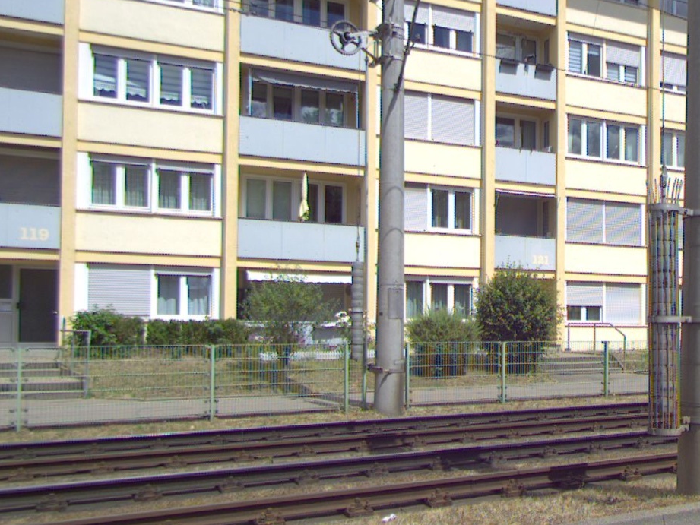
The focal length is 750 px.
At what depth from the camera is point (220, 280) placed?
2053 cm

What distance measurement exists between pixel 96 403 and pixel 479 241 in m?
12.7

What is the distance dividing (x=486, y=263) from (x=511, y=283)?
4693 millimetres

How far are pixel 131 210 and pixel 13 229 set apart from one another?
8.41ft

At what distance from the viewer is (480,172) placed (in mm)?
22732

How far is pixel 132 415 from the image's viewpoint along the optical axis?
461 inches

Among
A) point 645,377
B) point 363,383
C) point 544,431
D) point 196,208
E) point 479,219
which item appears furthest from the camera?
point 479,219

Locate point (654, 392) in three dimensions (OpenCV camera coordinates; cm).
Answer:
(243, 100, 564)

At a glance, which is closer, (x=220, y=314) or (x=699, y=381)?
(x=699, y=381)

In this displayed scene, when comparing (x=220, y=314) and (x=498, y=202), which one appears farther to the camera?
(x=498, y=202)

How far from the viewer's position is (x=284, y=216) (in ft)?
69.0

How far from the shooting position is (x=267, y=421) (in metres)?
10.8

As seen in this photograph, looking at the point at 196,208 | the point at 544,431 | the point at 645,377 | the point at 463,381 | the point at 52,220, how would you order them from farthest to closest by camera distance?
the point at 196,208, the point at 52,220, the point at 463,381, the point at 544,431, the point at 645,377

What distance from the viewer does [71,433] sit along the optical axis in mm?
10796

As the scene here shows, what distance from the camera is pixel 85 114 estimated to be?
20.2 meters

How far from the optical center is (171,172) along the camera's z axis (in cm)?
2111

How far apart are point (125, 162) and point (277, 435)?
13160 mm

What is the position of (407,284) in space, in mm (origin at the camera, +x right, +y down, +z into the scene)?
(1758, 631, 22478)

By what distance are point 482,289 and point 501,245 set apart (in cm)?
491

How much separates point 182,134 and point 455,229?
793 cm

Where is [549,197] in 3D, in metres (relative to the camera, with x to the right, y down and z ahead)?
(6.41, -2.06, 23.51)

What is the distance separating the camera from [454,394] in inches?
532

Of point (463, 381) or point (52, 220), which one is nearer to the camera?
point (463, 381)
